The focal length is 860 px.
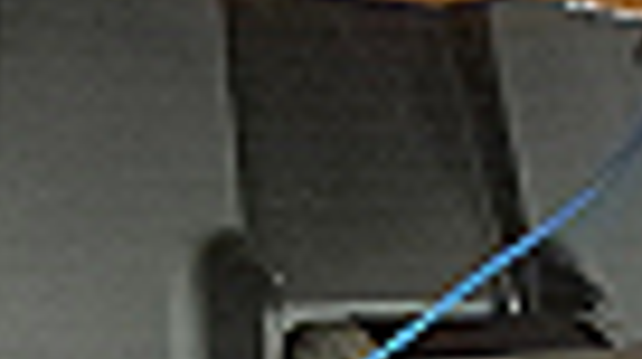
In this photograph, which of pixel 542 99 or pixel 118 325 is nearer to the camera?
pixel 118 325

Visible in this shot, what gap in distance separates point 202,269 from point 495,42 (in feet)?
0.897

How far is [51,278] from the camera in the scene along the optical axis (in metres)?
0.420

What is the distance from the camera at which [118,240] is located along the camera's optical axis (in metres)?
0.437

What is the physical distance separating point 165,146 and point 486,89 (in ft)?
0.779

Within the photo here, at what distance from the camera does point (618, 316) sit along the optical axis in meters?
0.551

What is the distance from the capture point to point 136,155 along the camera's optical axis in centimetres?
45.9

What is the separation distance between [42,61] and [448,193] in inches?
10.41

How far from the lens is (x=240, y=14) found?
0.570 metres

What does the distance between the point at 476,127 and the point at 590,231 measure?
105 millimetres

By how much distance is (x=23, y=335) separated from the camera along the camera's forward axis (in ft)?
1.331

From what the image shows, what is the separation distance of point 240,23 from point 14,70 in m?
0.161

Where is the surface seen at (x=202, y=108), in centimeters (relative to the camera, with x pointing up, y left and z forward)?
(3.8, 6.5, 48.3)

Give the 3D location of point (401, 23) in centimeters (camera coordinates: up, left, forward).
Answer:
(11.1, -5.8, 62.6)

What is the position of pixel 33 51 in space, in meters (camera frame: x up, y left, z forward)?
(0.065, 0.149, 0.461)

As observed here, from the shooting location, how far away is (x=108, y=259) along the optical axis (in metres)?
0.432

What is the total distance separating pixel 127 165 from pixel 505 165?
0.251m

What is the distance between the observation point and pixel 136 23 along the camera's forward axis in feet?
1.601

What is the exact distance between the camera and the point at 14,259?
0.418m
